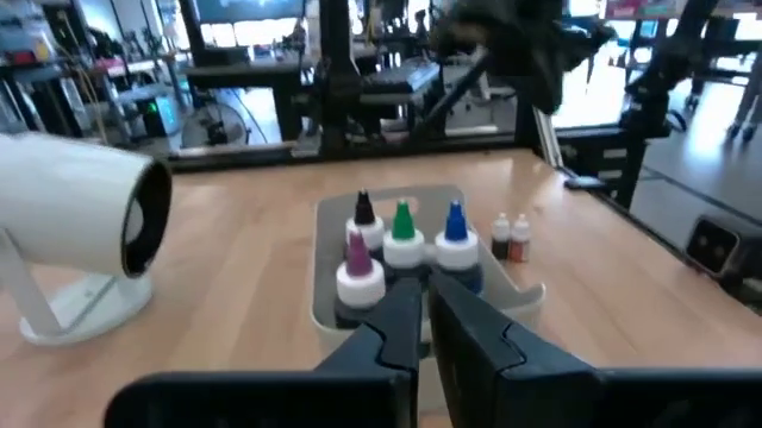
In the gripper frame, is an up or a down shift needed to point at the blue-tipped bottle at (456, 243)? down
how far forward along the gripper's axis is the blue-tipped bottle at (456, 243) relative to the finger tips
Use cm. ~12.6 centimetres
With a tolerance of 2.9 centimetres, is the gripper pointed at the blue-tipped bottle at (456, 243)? nope
